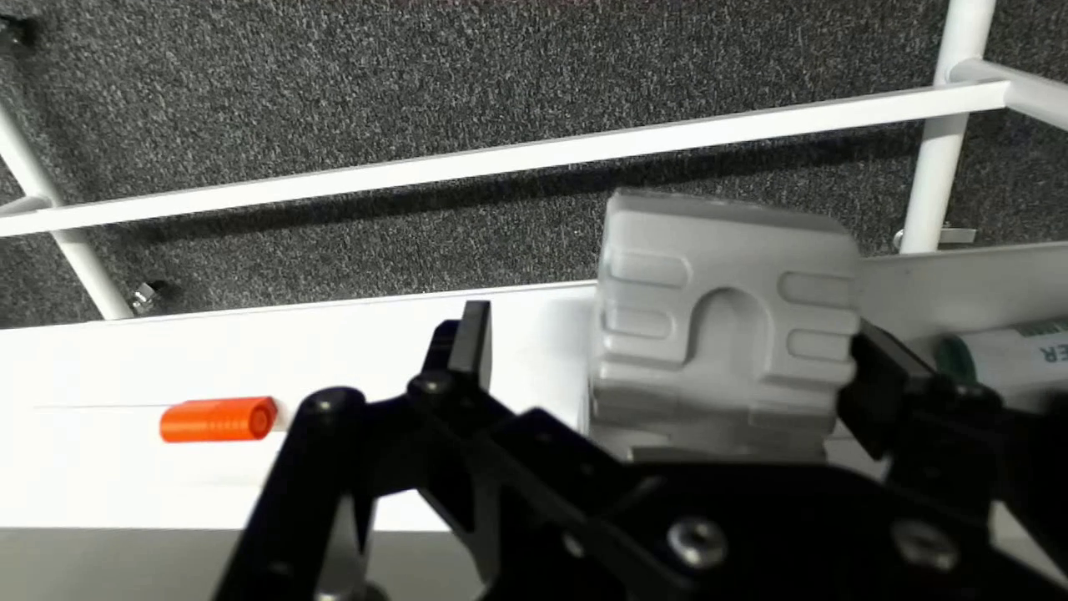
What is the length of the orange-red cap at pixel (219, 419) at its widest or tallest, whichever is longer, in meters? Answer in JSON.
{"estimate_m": 0.046}
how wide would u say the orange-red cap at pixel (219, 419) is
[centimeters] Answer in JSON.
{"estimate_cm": 1.7}
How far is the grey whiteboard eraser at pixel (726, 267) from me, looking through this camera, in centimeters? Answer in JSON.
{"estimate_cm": 13.9}
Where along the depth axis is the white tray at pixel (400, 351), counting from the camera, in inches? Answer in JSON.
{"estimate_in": 8.7}
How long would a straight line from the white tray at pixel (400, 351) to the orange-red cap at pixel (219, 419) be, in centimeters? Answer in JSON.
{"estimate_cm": 7.9}
